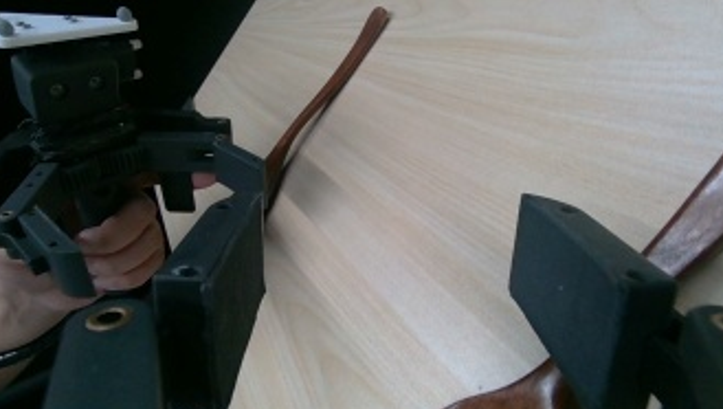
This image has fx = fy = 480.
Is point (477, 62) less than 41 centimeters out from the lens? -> yes
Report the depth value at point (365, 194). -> 22.9 centimeters
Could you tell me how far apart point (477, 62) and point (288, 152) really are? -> 14.1 centimeters
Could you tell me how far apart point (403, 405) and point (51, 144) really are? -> 20.9 centimeters
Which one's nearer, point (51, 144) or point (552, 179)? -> point (552, 179)
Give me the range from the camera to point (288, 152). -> 30.9 centimeters
